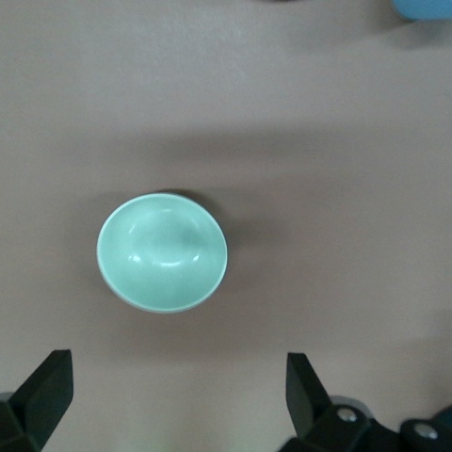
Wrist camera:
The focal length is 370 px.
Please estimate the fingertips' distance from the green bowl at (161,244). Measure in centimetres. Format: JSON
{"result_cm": 26.6}

